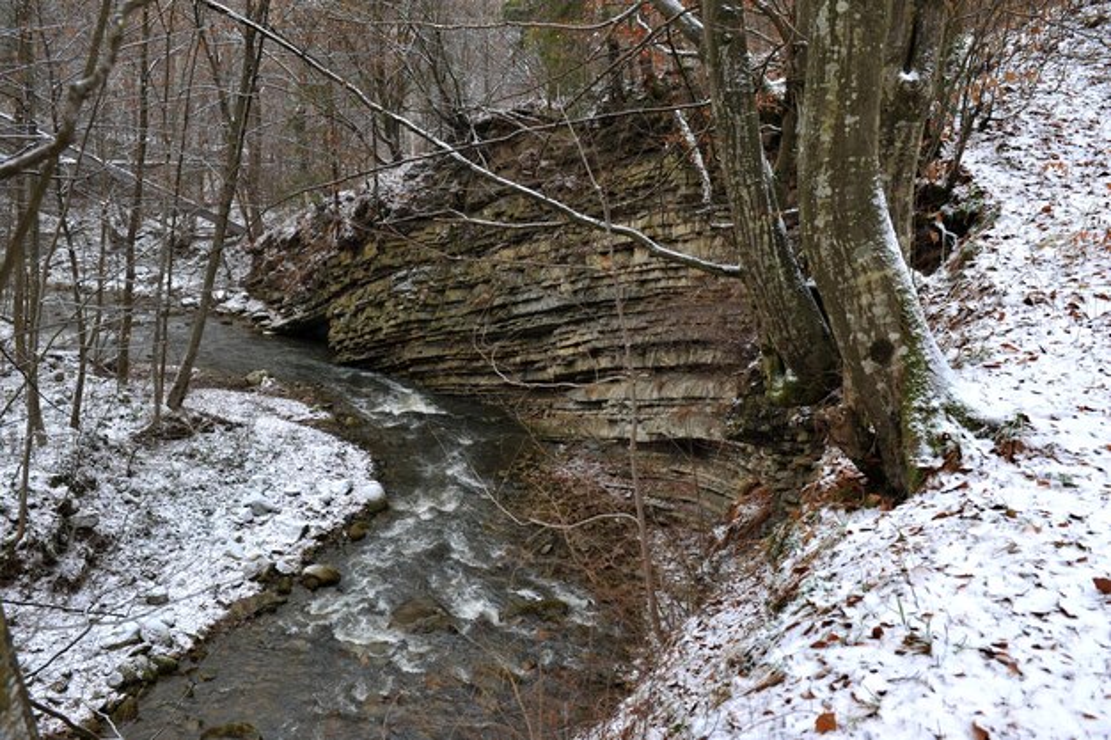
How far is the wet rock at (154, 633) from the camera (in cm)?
685.2
